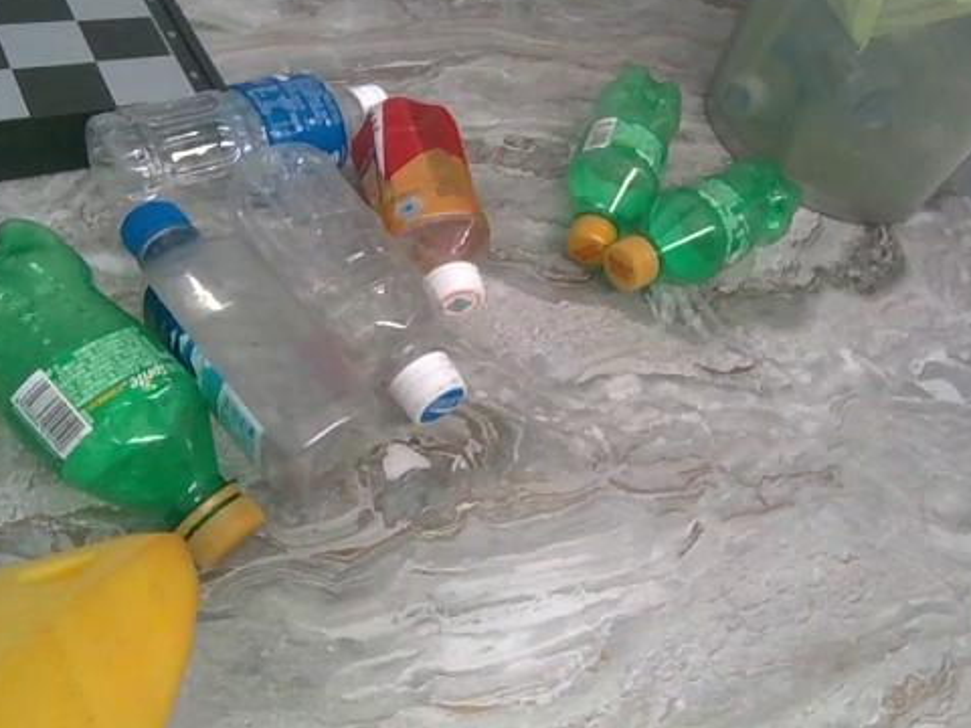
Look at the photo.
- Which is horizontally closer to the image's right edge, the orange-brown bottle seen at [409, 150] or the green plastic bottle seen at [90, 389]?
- The orange-brown bottle
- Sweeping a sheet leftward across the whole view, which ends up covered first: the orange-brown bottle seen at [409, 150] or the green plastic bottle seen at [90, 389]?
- The orange-brown bottle
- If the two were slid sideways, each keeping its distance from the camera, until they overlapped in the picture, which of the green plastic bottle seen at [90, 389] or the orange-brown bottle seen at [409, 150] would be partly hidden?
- The orange-brown bottle
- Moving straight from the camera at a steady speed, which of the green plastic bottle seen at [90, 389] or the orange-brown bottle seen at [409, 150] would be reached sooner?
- The green plastic bottle
